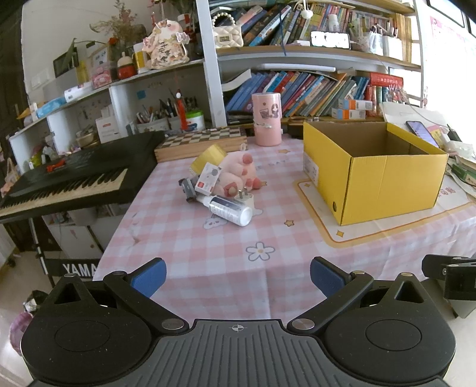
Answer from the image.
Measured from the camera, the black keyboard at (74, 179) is 24.6 inches away.
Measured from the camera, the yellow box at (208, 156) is 17.4 inches away.
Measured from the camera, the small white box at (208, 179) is 15.6 inches away.
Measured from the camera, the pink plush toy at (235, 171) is 16.3 inches away.
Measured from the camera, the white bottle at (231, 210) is 14.1 inches away.
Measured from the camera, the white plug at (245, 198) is 15.1 inches away.
